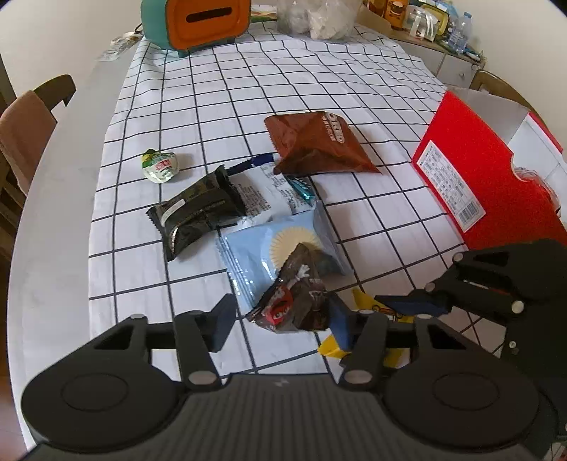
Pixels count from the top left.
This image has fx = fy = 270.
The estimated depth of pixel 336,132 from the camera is 238 millimetres.
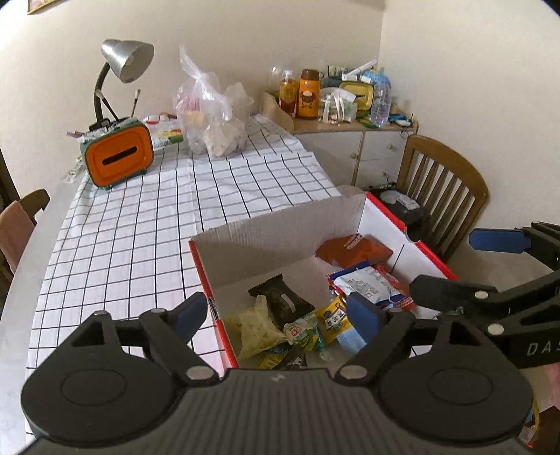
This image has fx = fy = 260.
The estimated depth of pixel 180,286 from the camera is 388 millimetres.
